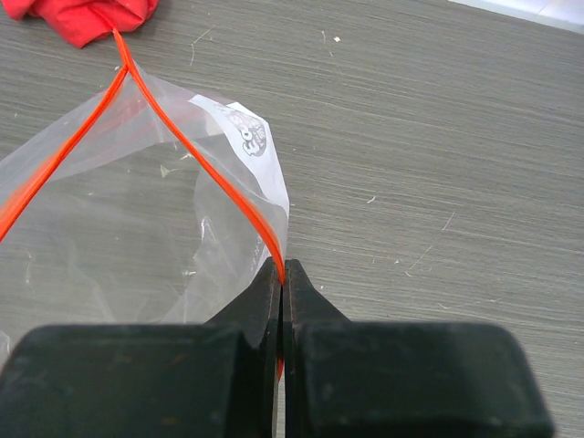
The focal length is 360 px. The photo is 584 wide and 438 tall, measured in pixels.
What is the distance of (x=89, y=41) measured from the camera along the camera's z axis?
0.385 metres

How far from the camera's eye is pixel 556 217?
0.426 metres

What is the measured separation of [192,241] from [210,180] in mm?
67

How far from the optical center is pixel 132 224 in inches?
13.87

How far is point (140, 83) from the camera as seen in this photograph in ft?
1.283

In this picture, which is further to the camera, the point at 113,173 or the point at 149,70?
the point at 149,70

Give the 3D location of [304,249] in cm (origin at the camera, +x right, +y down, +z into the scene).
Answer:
(1.8, 2.7, 37.2)

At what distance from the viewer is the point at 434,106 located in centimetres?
43.9

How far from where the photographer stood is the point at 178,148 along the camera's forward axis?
0.377 metres

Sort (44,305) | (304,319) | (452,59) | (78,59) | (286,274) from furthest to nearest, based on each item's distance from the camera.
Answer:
1. (452,59)
2. (78,59)
3. (44,305)
4. (286,274)
5. (304,319)

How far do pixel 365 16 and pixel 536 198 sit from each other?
1.020ft

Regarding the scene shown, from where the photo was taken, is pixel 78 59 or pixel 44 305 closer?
pixel 44 305

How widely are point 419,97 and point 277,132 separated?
0.610ft

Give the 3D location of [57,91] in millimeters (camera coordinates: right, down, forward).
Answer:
(-245, -140, 377)

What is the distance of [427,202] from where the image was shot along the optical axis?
15.98 inches

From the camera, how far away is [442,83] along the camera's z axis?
0.450m

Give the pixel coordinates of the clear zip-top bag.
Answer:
(137, 228)

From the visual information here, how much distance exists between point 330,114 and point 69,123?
282mm
